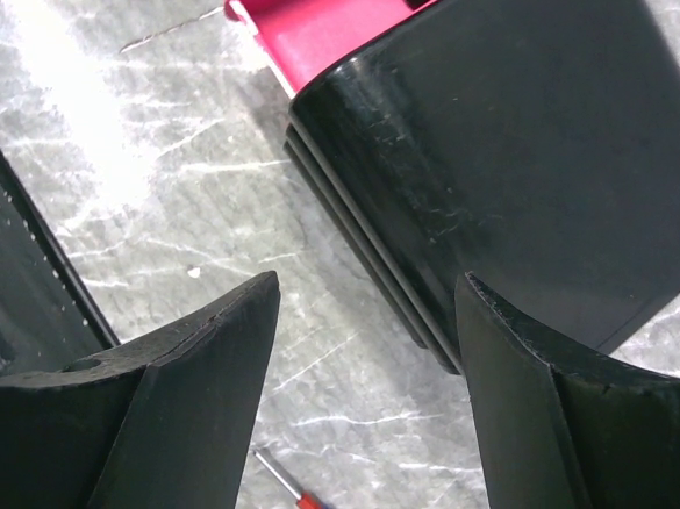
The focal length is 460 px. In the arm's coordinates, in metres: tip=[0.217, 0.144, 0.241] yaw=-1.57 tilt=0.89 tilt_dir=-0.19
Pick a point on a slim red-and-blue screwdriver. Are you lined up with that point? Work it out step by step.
Slim red-and-blue screwdriver: pixel (291, 482)
Spot straight below the gripper: (313, 247)
Offset right in the image ≈ -0.019 m
Offset up in the image ≈ -0.196 m
Image right, in the arm's axes = (cos(yaw), sin(yaw)) = (cos(-1.57), sin(-1.57)) = (0.001, -1.000)
Image up, in the arm's axes = (-sin(yaw), cos(yaw)) = (1.000, 0.001)
Move = offset right × image right + offset up × image up = -0.019 × (0.001, -1.000) + (-0.196) × (1.000, 0.001) = (-0.196, 0.019) m
Target = tip + move = (0.217, 0.144) + (-0.196, 0.019) = (0.021, 0.163) m
Distance to move = √((-0.196)² + 0.019²) = 0.197 m
Lined up (within 0.02 m)? 0.197 ≥ 0.02, so no
